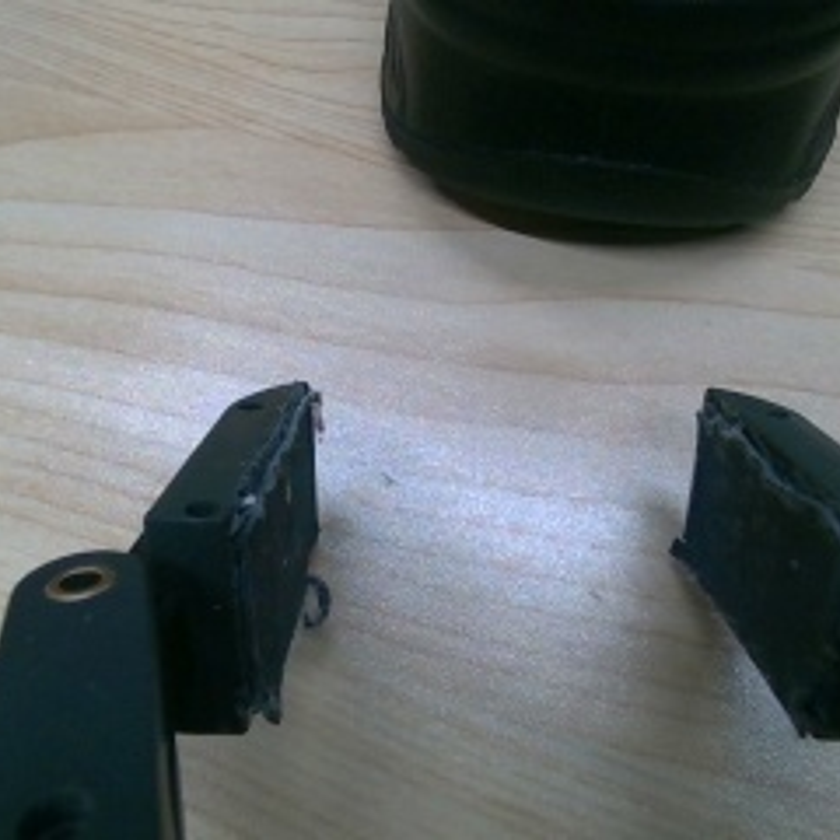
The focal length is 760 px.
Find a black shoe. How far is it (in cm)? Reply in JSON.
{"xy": [621, 113], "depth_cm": 11.6}
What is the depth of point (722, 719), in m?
0.10
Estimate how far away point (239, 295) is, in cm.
13.0
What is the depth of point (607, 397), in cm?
12.1
